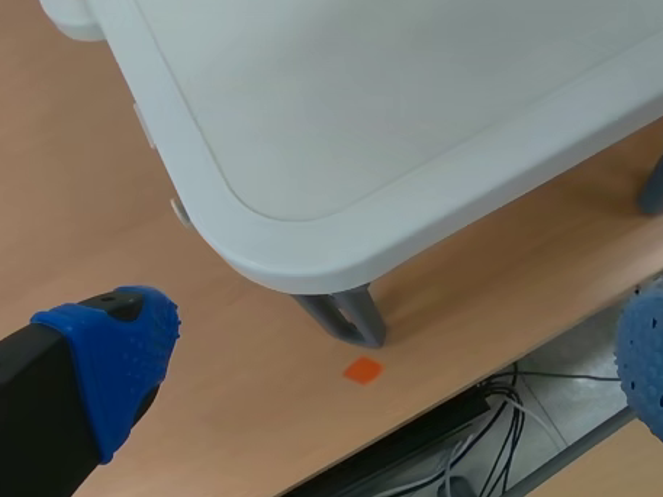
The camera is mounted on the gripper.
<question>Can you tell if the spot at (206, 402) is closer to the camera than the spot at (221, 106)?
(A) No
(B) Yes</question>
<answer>(A) No</answer>
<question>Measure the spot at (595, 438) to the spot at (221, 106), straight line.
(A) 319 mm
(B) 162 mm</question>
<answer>(A) 319 mm</answer>
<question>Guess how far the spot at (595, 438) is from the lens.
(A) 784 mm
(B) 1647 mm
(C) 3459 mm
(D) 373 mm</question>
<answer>(D) 373 mm</answer>
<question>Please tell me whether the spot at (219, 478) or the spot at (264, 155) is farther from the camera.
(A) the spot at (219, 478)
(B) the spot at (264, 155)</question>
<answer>(A) the spot at (219, 478)</answer>
